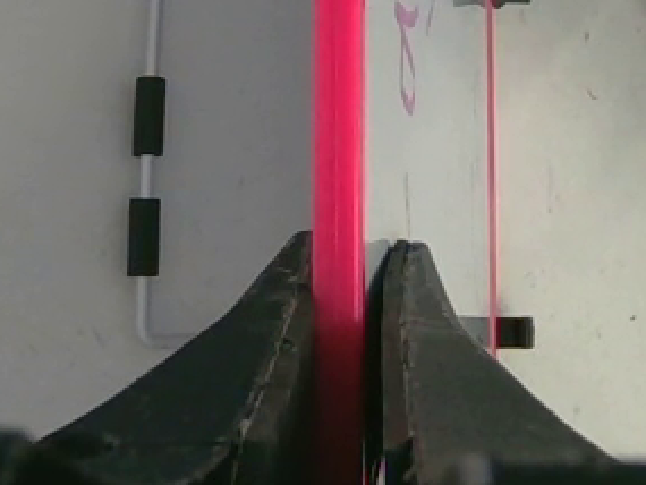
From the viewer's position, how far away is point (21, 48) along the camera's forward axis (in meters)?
0.314

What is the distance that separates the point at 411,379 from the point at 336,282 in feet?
0.084

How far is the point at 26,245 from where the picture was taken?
31.6cm

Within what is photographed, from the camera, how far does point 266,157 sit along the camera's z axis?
366mm

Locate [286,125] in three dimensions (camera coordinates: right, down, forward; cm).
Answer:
(-1.3, -4.5, 37.1)

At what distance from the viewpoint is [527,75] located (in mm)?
447

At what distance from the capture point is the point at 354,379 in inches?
4.41

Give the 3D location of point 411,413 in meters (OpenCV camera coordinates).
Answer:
(0.008, 0.014, 0.084)

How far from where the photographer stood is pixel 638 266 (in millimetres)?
492

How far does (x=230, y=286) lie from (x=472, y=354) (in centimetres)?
26.2

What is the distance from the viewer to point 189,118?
348mm

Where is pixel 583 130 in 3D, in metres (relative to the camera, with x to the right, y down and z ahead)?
(0.128, -0.055, 0.471)

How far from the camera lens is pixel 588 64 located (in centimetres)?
47.3

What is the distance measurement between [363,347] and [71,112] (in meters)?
0.232

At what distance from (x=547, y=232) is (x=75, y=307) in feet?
0.741

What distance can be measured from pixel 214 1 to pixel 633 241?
0.839 ft

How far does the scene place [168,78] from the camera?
1.127ft
